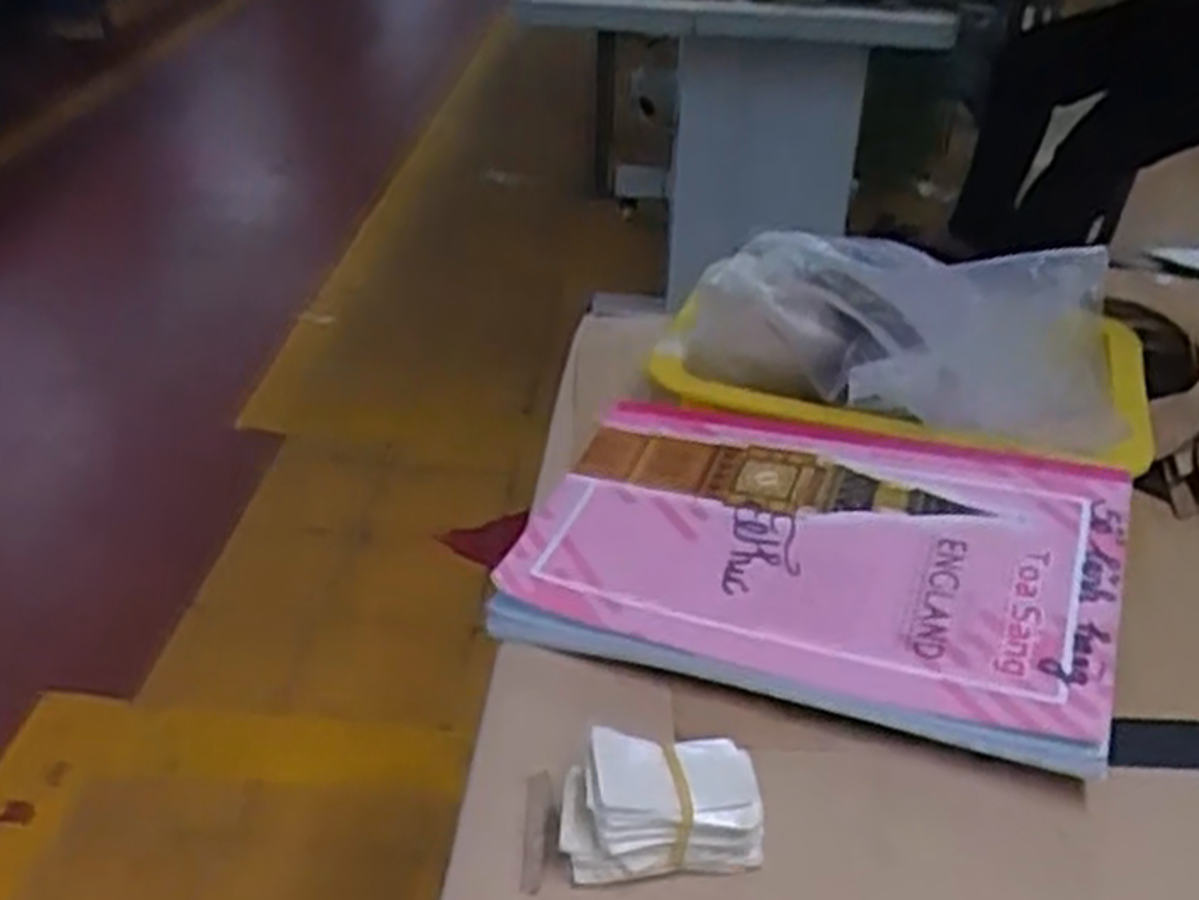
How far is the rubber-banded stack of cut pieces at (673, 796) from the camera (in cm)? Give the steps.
Opposite edges: (561, 805), (763, 806)
True span: about 7.2 cm
Span in pixels = sqrt((763 - 561)^2 + (806 - 805)^2) = 202 px
Focal length: about 1260 px
Distance = focal length * true span / span in pixels = 1260 * 7.2 / 202 = 44.9 cm
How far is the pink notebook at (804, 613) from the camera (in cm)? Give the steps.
Opposite edges: (496, 564), (1112, 710)
True span: about 28.0 cm
Span in pixels = sqrt((1112 - 496)^2 + (710 - 564)^2) = 633 px
Distance = focal length * true span / span in pixels = 1260 * 28.0 / 633 = 55.7 cm
